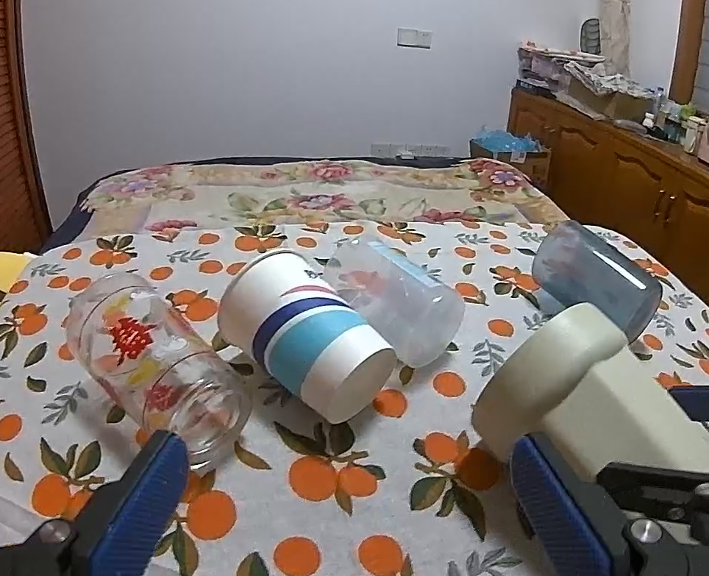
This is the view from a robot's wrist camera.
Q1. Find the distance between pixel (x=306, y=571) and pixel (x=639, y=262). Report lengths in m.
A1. 0.48 metres.

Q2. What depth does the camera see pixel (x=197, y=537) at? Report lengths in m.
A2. 0.17 metres.

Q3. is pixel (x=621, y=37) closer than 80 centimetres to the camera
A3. No.

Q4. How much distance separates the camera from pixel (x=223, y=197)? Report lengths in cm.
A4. 114 centimetres.

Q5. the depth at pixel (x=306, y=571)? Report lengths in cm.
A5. 16 centimetres.

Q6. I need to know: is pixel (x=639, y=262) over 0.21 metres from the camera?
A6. Yes.

